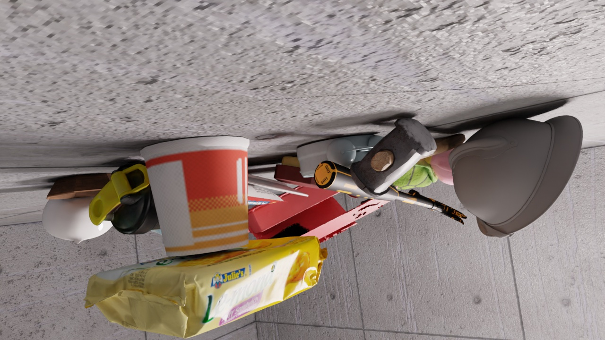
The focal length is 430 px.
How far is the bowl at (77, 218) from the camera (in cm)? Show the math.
Edge pixels: (44, 227), (111, 223)
Actual span ≈ 11.7 cm
Apparent span = √((111 - 44)² + (227 - 223)²) = 67 px
Distance = focal length × actual span / apparent span = 430 × 11.7 / 67 = 75.1 cm
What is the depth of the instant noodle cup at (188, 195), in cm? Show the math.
Edge pixels: (195, 137), (195, 254)
Actual span ≈ 13.8 cm
Apparent span = 254 - 137 = 117 px
Distance = focal length × actual span / apparent span = 430 × 13.8 / 117 = 50.7 cm
